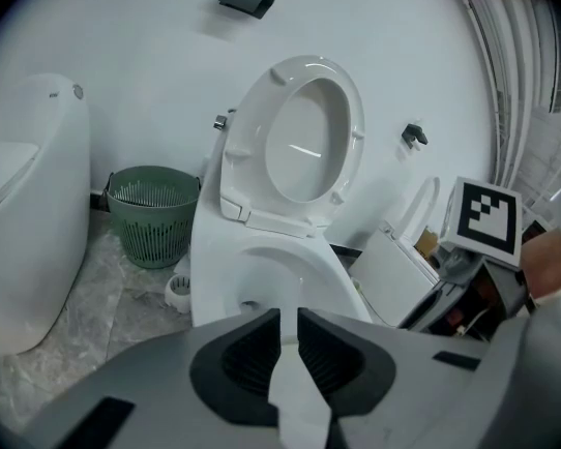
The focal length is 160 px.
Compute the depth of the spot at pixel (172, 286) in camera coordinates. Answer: 452 millimeters
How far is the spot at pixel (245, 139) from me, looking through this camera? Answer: 285 millimeters
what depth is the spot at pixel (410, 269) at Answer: 754 millimeters
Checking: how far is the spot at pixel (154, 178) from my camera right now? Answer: 581 millimeters
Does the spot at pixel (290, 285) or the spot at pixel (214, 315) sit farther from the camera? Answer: The spot at pixel (290, 285)
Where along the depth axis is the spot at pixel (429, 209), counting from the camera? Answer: 957 millimeters
